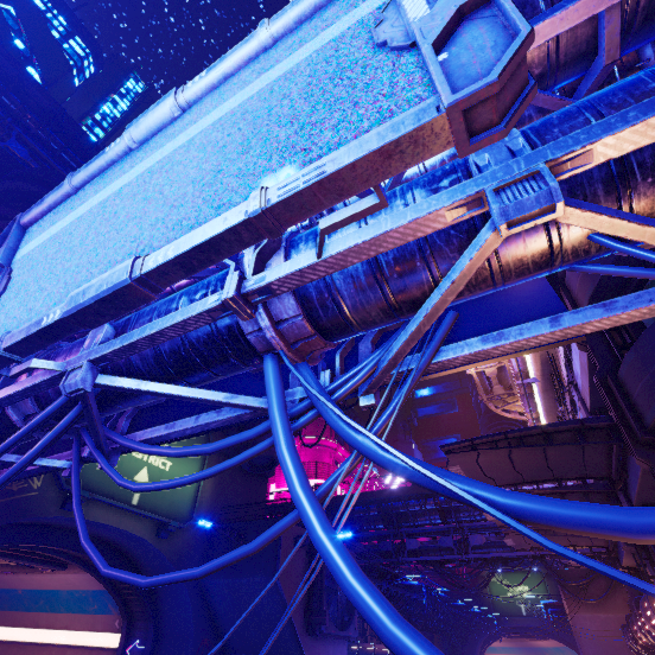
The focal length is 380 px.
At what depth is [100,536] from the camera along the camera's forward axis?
17574mm

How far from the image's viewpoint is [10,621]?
22.5 m

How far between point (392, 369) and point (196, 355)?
7.92 ft

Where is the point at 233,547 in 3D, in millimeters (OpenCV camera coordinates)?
(-5087, 11777, 19580)

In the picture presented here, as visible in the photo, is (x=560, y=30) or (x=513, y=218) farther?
(x=560, y=30)

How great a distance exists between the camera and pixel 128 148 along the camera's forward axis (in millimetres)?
5156

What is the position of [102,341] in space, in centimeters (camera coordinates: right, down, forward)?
(-293, 18, 477)

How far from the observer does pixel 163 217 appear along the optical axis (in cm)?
379

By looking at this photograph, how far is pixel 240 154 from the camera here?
141 inches

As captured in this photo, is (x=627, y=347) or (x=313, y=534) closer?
(x=313, y=534)

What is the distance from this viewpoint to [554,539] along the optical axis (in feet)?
59.4

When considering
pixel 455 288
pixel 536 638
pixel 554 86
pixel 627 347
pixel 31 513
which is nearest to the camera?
pixel 455 288

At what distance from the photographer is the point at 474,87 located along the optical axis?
2191 millimetres

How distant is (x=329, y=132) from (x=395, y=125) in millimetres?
767

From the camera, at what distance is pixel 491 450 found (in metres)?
10.2

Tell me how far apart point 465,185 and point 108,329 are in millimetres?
4540

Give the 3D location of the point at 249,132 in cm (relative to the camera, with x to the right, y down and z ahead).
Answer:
(-76, -187, 368)

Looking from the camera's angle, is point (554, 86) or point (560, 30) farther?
point (554, 86)

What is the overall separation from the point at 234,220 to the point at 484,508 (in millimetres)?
2591

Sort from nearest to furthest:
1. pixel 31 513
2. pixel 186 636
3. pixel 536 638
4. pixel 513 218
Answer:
pixel 513 218, pixel 31 513, pixel 186 636, pixel 536 638

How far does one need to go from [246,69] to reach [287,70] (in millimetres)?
871

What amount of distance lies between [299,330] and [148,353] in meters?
2.20

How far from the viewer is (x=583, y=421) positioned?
9.41 m
